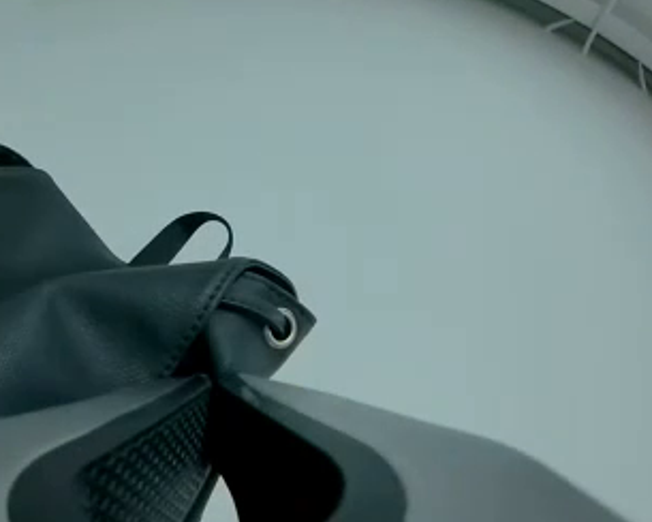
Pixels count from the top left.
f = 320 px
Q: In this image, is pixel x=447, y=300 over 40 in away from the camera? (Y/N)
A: N
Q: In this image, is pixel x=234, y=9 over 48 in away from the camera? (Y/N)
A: N
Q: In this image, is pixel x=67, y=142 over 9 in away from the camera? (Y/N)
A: Y
